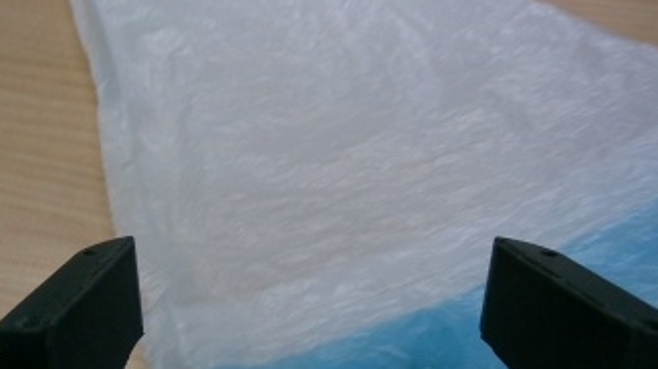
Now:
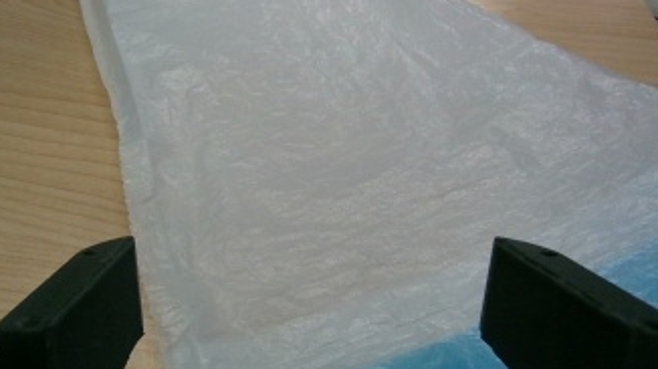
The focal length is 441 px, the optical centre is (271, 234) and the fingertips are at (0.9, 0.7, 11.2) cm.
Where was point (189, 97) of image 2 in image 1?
[172, 60]
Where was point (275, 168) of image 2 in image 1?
[260, 133]
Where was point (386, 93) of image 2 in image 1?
[378, 57]
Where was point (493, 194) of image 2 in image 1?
[485, 158]
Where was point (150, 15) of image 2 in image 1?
out of view
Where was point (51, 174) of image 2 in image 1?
[27, 140]
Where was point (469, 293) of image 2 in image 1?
[458, 259]
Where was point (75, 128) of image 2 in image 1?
[53, 93]
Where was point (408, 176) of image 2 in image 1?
[398, 140]
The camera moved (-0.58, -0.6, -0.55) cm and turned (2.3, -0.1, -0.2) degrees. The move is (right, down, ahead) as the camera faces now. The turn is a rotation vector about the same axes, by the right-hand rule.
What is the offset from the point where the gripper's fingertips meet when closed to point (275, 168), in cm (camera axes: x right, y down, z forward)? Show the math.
Same point in image 1: (260, 133)
Lens distortion: small
Corrected for the turn = (260, 133) rotated by (-2.3, 0.1, 0.2) degrees = (261, 151)
Disparity in y = 151 − 168 = -17 px
Pixels from centre = 151 − 234 = -83 px
Depth = (focal length × move down − pixels from centre × move ahead) / disparity = (441 × (-0.6) − (-83) × (-0.55)) / (-17) = (-264.6 − 45.65) / (-17) = -310.25 / (-17) = 18.2 cm
Right of the camera = (x − centre x) × depth / focal length = (275 − 271) × 18.2 / 441 = 0.2 cm
Down from the camera = (y − centre y) × depth / focal length = (168 − 234) × 18.2 / 441 = -2.7 cm
Offset = (right, down, depth) − fingertips = (0.2, -2.7, 18.2) − (0.9, 0.7, 11.2) = (-0.7, -3.4, 7.0) cm
Between the fingers? no
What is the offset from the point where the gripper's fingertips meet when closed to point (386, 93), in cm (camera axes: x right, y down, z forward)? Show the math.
Same point in image 1: (378, 57)
Lens distortion: small, but the parallax is too slight for a reliable depth
Estimated depth ≈ 21.7 cm
Right of the camera = (x − centre x) × depth / focal length = (386 − 271) × 21.7 / 441 = 5.7 cm
Down from the camera = (y − centre y) × depth / focal length = (93 − 234) × 21.7 / 441 = -6.9 cm
Offset = (right, down, depth) − fingertips = (5.7, -6.9, 21.7) − (0.9, 0.7, 11.2) = (4.8, -7.6, 10.5) cm
Between the fingers? no
